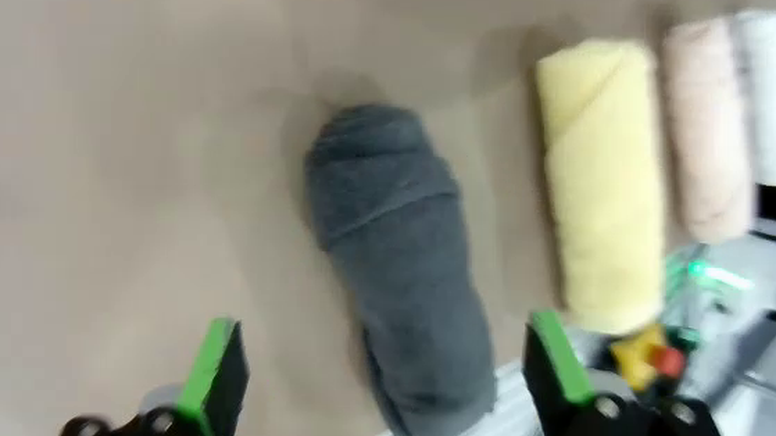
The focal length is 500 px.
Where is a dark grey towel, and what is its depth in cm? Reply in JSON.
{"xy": [385, 200], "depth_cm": 24.0}
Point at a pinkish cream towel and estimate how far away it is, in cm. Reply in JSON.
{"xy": [705, 102], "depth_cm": 37.8}
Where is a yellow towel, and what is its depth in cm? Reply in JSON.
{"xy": [594, 85], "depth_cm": 30.8}
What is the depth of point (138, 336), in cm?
25.9
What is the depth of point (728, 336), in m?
0.81
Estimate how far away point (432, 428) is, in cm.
27.1
